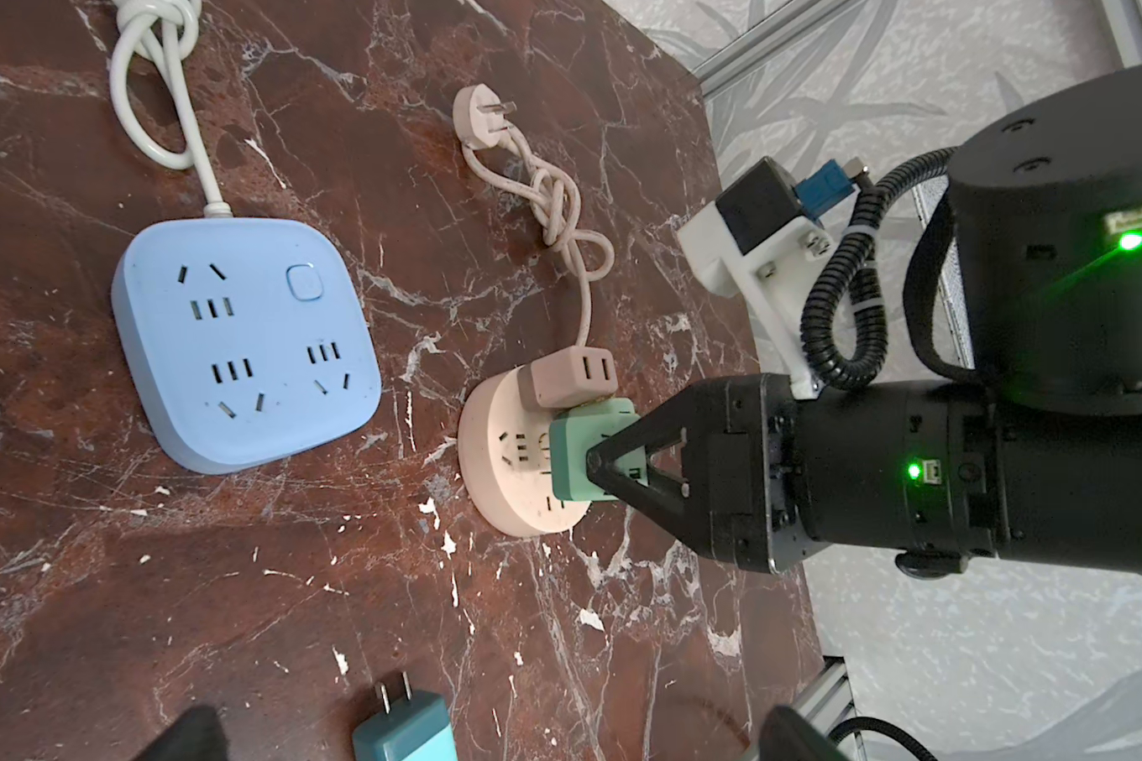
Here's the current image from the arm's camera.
1. If someone named the wrong side of the green plug at (596, 420) for the blue square power strip at (243, 333) from the camera's view, which side would a correction say: left or right?
[A] left [B] right
[A] left
2. After swapping the round beige socket at (500, 428) with the blue square power strip at (243, 333), is the round beige socket at (500, 428) on the right or left side of the blue square power strip at (243, 333), as seen by the camera?
[A] right [B] left
[B] left
